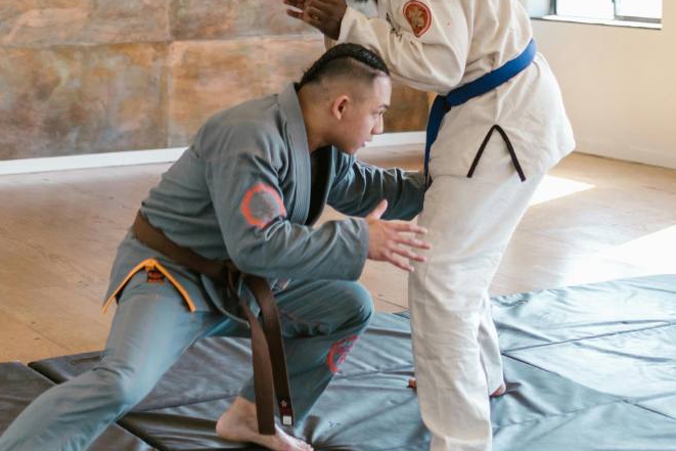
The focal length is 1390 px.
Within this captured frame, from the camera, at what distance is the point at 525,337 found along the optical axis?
13.1ft

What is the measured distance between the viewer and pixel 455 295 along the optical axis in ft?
9.38

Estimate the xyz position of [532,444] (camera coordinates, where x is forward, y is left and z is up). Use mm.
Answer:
(3109, -436, -490)

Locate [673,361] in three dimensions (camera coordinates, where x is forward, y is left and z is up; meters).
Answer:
(3.72, -0.90, -0.37)

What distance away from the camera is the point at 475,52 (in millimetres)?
2929

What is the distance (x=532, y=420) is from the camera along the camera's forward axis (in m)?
3.27

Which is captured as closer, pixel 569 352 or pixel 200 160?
pixel 200 160

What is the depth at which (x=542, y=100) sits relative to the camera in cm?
297

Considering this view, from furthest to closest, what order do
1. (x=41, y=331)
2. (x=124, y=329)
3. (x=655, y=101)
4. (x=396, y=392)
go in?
(x=655, y=101), (x=41, y=331), (x=396, y=392), (x=124, y=329)

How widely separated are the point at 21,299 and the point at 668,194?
10.5 feet

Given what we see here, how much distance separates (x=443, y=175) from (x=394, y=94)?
199 inches

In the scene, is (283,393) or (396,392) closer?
(283,393)

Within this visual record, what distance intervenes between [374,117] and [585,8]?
5509 mm

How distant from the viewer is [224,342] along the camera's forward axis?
13.0ft

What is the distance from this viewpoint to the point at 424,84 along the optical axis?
2.82m

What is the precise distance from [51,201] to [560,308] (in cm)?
296

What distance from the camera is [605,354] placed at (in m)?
3.81

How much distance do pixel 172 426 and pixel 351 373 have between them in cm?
60

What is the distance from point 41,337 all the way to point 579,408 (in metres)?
1.65

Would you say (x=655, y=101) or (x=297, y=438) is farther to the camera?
(x=655, y=101)

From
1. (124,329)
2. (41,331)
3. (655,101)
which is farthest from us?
(655,101)

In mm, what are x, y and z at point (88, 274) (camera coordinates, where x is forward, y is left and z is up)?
(4948, 886, -174)

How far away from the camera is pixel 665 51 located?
713 cm
